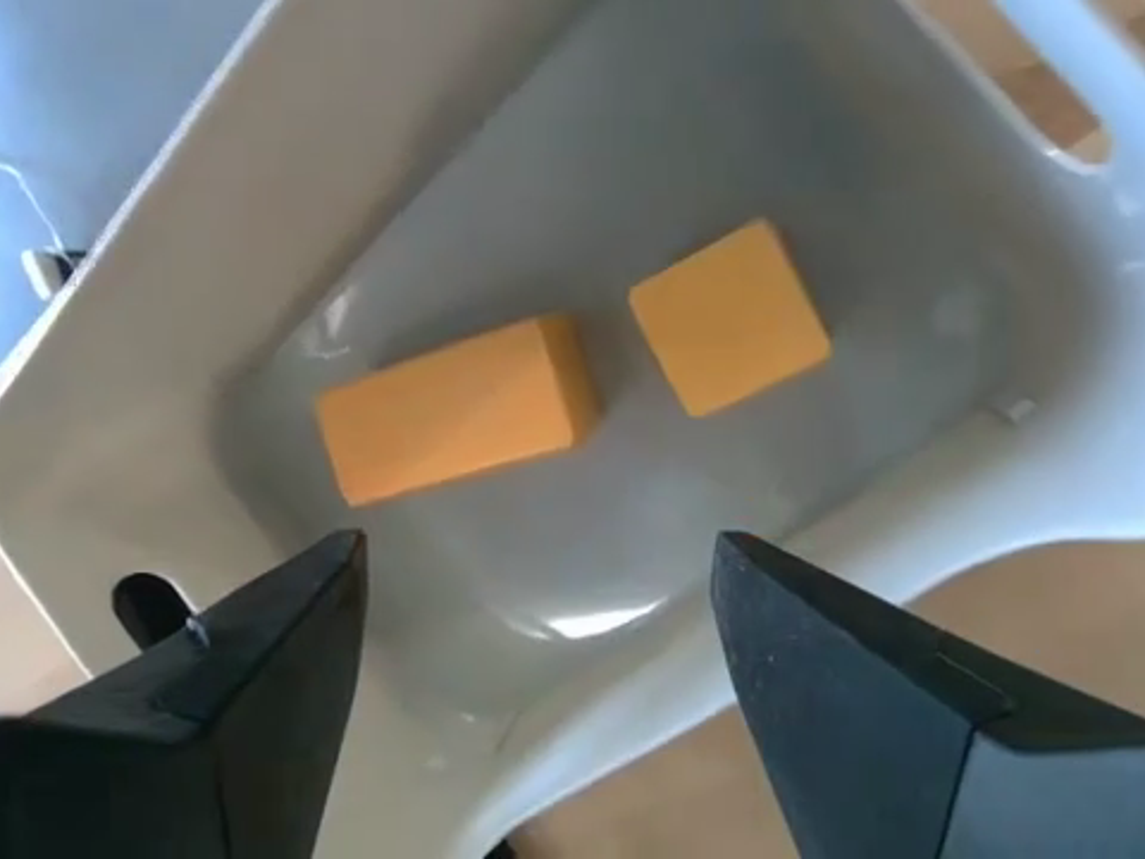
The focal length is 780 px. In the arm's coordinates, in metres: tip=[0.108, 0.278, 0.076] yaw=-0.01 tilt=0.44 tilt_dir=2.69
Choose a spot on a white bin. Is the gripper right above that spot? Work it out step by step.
White bin: pixel (1050, 359)
Spot straight below the gripper: (666, 458)
Error right in the image ~ 0.076 m
Error up in the image ~ 0.027 m
Image right, in the arm's axes = (cos(yaw), sin(yaw)) = (cos(-0.01), sin(-0.01)) = (1.000, -0.010)
Image up, in the arm's axes = (-sin(yaw), cos(yaw)) = (0.010, 1.000)
Move = error right * image right + error up * image up = 0.076 * (1.000, -0.010) + 0.027 * (0.010, 1.000) = (0.076, 0.026) m
New position = tip + move = (0.108, 0.278) + (0.076, 0.026) = (0.184, 0.304) m
Distance to move = sqrt(0.076**2 + 0.026**2) = 0.080 m
Lined up (within 0.02 m)? 0.080 >= 0.02, so no
